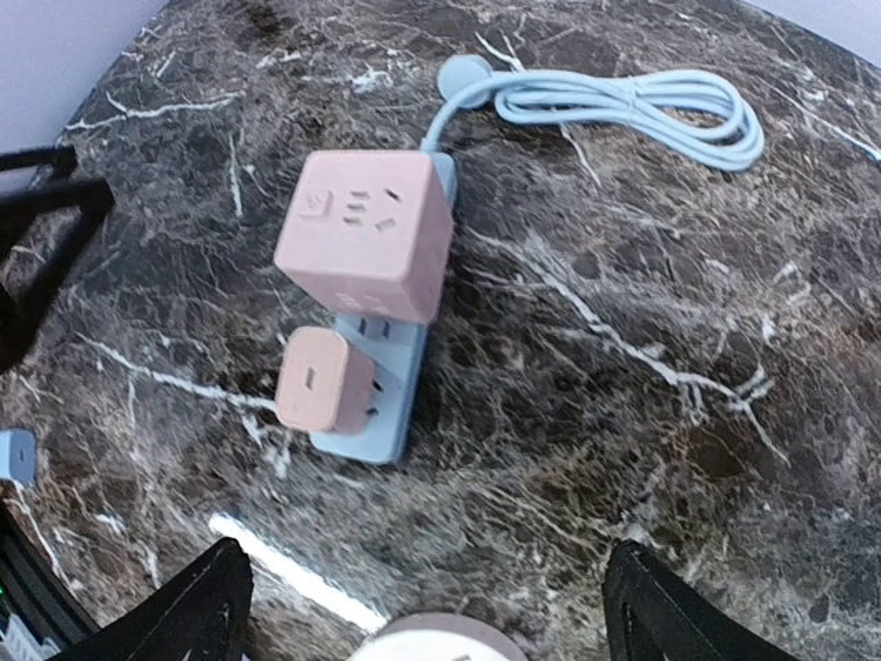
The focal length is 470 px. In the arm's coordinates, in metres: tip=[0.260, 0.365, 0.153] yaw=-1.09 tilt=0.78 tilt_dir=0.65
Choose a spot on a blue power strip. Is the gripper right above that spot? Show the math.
Blue power strip: pixel (395, 402)
Spot straight below the gripper: (477, 521)
Offset right in the picture ~ -0.035 m
Offset up in the picture ~ 0.058 m
Picture right, in the arm's axes = (cos(yaw), sin(yaw)) = (cos(-1.09), sin(-1.09)) = (0.462, -0.887)
Picture up, in the arm's axes = (-sin(yaw), cos(yaw)) = (0.887, 0.462)
Move = offset right * picture right + offset up * picture up = -0.035 * (0.462, -0.887) + 0.058 * (0.887, 0.462) = (0.035, 0.058) m
Goal = tip + move = (0.260, 0.365) + (0.035, 0.058) = (0.295, 0.423) m
Length of the move = sqrt(0.035**2 + 0.058**2) = 0.068 m
Lined up (within 0.02 m)? 0.068 >= 0.02, so no
